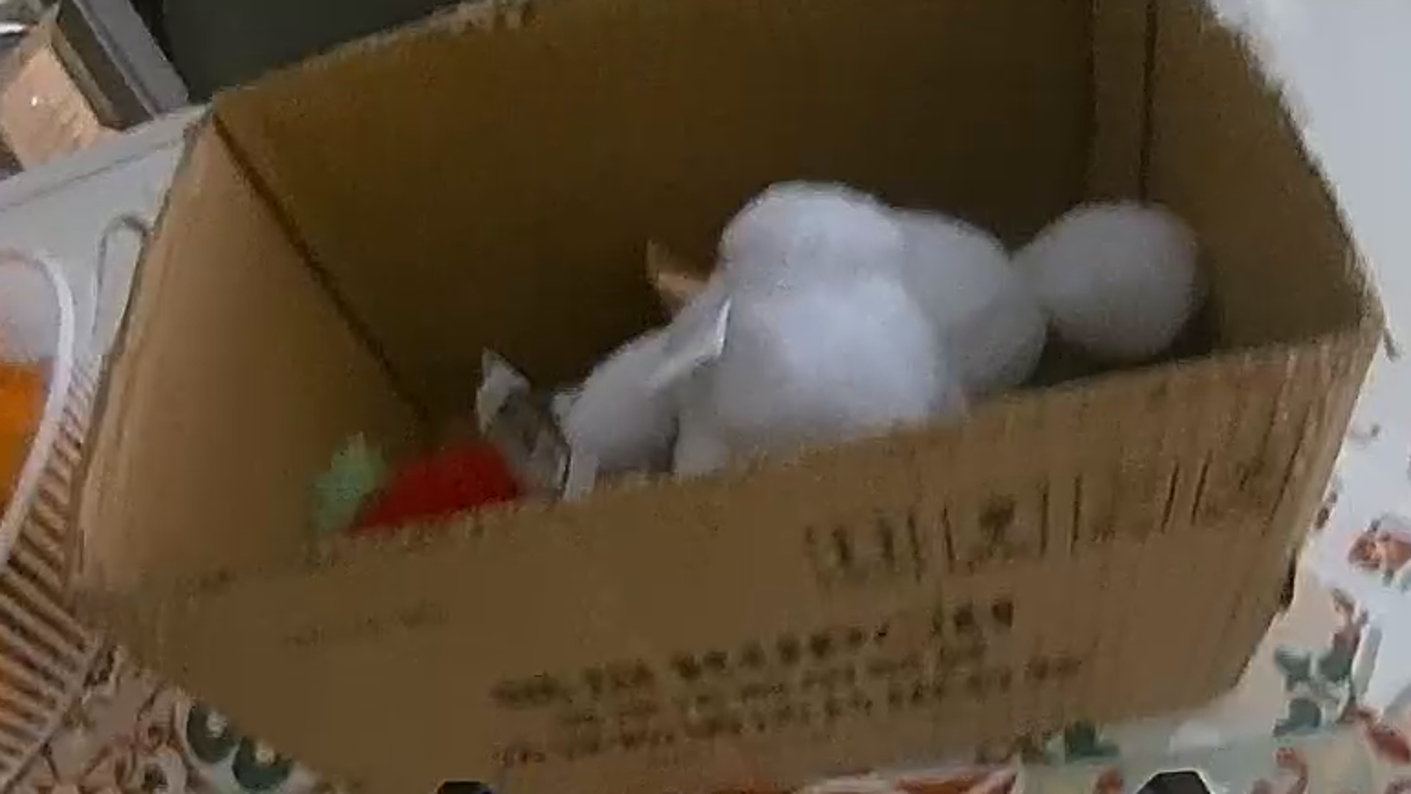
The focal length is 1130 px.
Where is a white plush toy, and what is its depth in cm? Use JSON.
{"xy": [844, 311], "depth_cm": 20.0}
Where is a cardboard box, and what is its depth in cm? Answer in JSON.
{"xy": [407, 203], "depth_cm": 28.6}
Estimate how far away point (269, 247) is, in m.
0.273
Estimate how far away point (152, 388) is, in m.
0.213
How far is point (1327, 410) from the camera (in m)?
0.166
